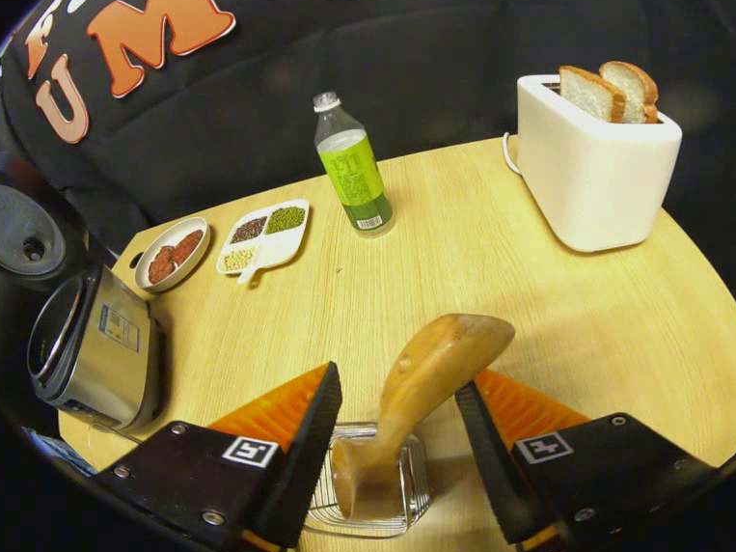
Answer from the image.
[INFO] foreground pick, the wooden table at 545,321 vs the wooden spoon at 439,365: wooden spoon
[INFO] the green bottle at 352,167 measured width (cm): 6
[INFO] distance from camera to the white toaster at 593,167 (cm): 21
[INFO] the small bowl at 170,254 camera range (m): 0.48
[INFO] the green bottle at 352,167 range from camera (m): 0.32
